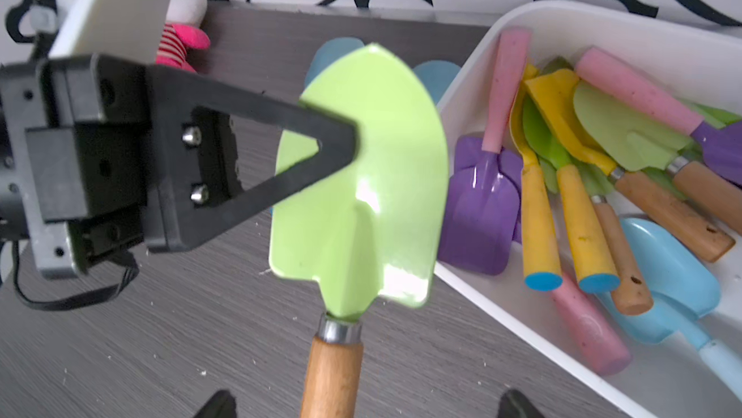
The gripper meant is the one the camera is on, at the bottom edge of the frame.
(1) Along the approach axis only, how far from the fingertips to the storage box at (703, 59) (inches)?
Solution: Estimated 9.6 in.
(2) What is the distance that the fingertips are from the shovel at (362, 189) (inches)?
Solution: The shovel at (362, 189) is 3.2 in away.
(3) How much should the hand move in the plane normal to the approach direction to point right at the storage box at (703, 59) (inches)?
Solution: 9.9 in to the right and 1.6 in up, then it's aligned.
